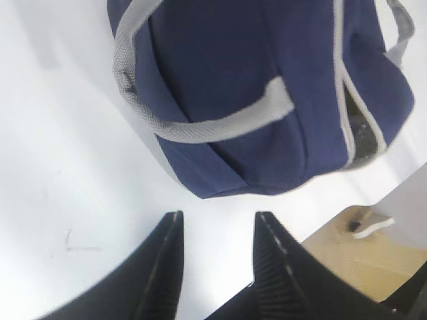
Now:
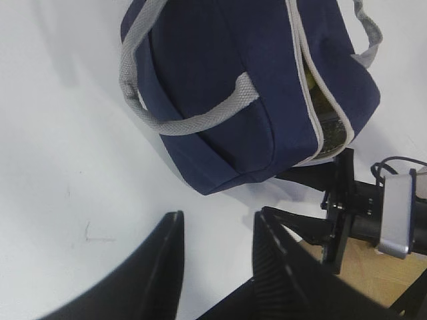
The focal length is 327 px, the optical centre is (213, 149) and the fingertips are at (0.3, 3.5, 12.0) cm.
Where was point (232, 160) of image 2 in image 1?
[242, 170]
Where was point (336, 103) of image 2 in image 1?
[368, 112]
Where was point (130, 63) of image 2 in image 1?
[127, 49]
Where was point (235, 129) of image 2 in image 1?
[256, 139]
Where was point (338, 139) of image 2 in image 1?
[362, 149]
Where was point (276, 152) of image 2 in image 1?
[308, 172]
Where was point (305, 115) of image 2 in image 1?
[339, 126]
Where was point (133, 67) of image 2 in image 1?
[130, 53]
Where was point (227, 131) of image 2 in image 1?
[246, 140]
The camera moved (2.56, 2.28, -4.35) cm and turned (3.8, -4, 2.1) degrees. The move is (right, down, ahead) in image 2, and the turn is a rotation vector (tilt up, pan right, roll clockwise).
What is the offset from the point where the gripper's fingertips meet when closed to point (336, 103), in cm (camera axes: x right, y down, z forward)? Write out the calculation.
Match in image 1: (368, 112)
Lens distortion: small
Corrected for the turn = (368, 112) rotated by (-3.8, 4, -2.1) degrees = (395, 127)
Parallax in x = 395 - 336 = 59 px
Pixels from centre = 395 - 213 = 182 px
Depth = (focal length * move right - pixels from centre * move ahead) / parallax = (327 * 2.56 - 182 * (-4.35)) / 59 = (837.12 - (-791.7)) / 59 = 1628.82 / 59 = 27.6 cm
Right of the camera = (x - centre x) * depth / focal length = (336 - 213) * 27.6 / 327 = 10.4 cm
Down from the camera = (y - centre y) * depth / focal length = (103 - 149) * 27.6 / 327 = -3.9 cm
Offset = (right, down, depth) - fingertips = (10.4, -3.9, 27.6) - (0.3, 3.5, 12.0) = (10.1, -7.4, 15.6) cm
Between the fingers? no
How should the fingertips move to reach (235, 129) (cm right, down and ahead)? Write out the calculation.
Match in image 1: (256, 139)
Lens distortion: small
Corrected for the turn = (256, 139) rotated by (-3.8, 4, -2.1) degrees = (279, 159)
Parallax in x = 279 - 235 = 44 px
Pixels from centre = 279 - 213 = 66 px
Depth = (focal length * move right - pixels from centre * move ahead) / parallax = (327 * 2.56 - 66 * (-4.35)) / 44 = (837.12 - (-287.1)) / 44 = 1124.22 / 44 = 25.6 cm
Right of the camera = (x - centre x) * depth / focal length = (235 - 213) * 25.6 / 327 = 1.7 cm
Down from the camera = (y - centre y) * depth / focal length = (129 - 149) * 25.6 / 327 = -1.6 cm
Offset = (right, down, depth) - fingertips = (1.7, -1.6, 25.6) - (0.3, 3.5, 12.0) = (1.4, -5.1, 13.6) cm
Between the fingers? no
